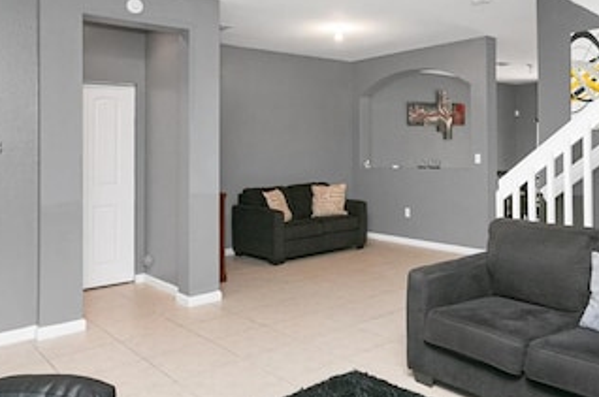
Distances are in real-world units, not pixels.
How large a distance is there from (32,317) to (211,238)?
1465 mm

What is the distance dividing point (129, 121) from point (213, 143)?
1.22m

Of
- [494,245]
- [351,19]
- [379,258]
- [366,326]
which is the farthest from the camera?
[379,258]

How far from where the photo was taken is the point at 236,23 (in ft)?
19.4

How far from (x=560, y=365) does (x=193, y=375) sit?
2.13 metres

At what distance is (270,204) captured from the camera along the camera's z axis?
6.89m

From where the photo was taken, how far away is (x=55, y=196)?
4340 millimetres

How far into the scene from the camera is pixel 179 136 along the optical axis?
16.9 feet

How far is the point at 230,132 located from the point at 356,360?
13.8 feet

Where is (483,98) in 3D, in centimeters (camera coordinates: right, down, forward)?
(226, -123, 646)

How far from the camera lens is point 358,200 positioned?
8142mm

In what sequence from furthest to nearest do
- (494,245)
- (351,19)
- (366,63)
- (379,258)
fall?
(366,63) → (379,258) → (351,19) → (494,245)

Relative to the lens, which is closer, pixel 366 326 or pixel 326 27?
pixel 366 326

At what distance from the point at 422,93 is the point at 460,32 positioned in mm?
2265

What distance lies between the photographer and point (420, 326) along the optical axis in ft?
10.3

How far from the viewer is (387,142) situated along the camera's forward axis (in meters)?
8.53

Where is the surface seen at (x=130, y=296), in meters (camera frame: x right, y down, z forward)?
(-1.53, 0.88, 5.46)

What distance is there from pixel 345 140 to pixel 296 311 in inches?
162

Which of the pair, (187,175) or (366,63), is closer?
(187,175)

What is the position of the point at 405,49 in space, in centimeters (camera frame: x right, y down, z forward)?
(147, -204, 727)

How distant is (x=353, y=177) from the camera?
8440mm

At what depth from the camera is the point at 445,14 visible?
537 centimetres

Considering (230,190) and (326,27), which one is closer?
(326,27)
